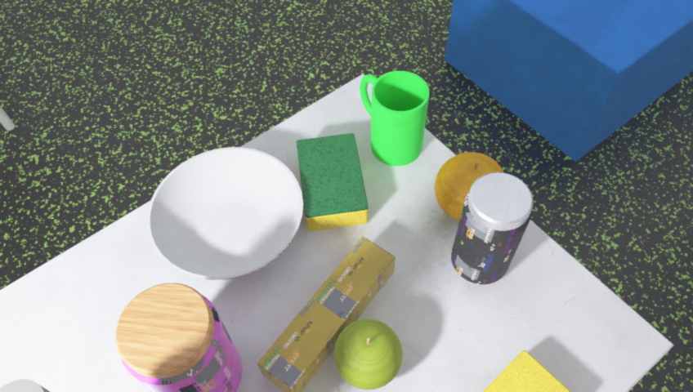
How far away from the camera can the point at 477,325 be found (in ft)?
2.065

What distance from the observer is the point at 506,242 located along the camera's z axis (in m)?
0.572

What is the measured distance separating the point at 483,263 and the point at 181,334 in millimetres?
305

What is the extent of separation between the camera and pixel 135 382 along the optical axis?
23.82 inches

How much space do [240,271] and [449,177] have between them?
252 millimetres

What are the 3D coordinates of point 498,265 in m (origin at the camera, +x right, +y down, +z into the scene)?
(0.157, 0.072, 0.613)

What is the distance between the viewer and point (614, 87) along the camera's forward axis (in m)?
1.453

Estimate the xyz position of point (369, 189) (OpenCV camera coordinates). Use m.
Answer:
(0.029, -0.009, 0.729)

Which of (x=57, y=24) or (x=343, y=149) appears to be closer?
(x=343, y=149)

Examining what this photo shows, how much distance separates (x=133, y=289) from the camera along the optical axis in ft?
2.174

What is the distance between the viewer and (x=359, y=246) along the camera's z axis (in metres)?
0.642

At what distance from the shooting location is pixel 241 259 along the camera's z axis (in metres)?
0.675

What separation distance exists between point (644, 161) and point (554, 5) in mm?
526

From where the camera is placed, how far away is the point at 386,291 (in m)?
0.654

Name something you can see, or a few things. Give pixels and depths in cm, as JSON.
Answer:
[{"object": "jar", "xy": [177, 342], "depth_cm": 48.4}, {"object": "box", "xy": [327, 317], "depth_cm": 59.8}, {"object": "sponge", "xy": [332, 182], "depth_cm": 69.0}]

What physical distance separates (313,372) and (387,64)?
1473 millimetres

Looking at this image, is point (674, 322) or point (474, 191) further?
point (674, 322)

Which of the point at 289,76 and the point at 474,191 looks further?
the point at 289,76
